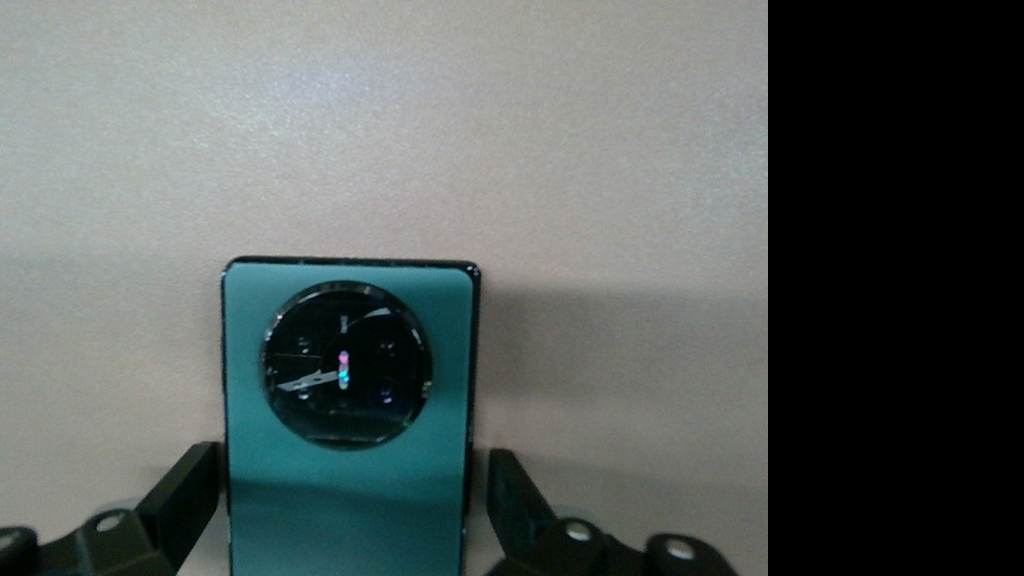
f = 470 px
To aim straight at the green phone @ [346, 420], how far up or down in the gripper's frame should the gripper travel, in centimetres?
Move 2.8 centimetres up.

